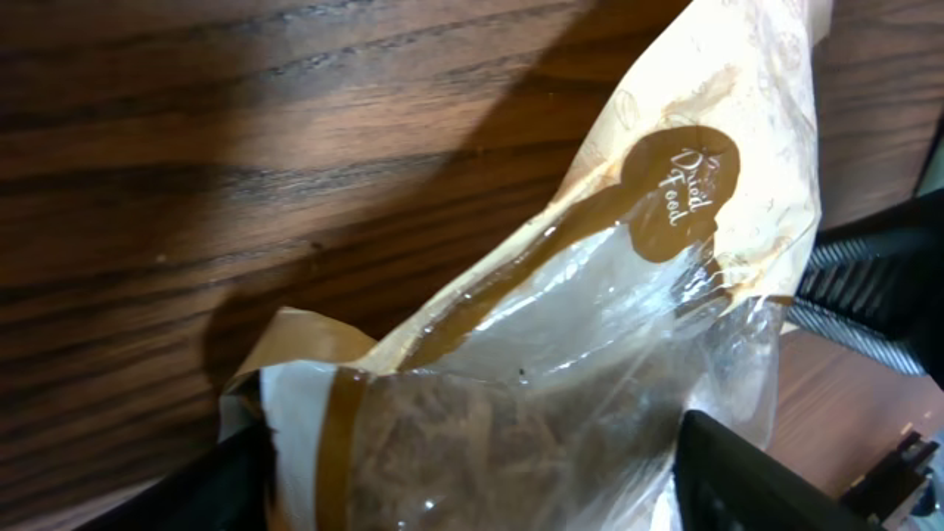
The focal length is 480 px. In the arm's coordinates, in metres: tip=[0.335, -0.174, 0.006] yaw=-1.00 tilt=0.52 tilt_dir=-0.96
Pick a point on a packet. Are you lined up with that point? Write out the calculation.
Packet: at (487, 422)
Going straight down, the gripper lands at: (468, 436)
Error right in the image ≈ -0.001 m
Error up in the image ≈ 0.010 m
Image right, in the arm's axes = (cos(yaw), sin(yaw)) = (cos(-1.00), sin(-1.00)) = (0.540, -0.841)
Image up, in the arm's axes = (-sin(yaw), cos(yaw)) = (0.841, 0.540)
Move = error right * image right + error up * image up = -0.001 * (0.540, -0.841) + 0.010 * (0.841, 0.540) = (0.008, 0.006) m
New position = tip + move = (0.335, -0.174) + (0.008, 0.006) = (0.343, -0.168) m
Length of the move = sqrt(0.008^2 + 0.006^2) = 0.010 m
Lined up (within 0.02 m)? 0.010 < 0.02, so yes
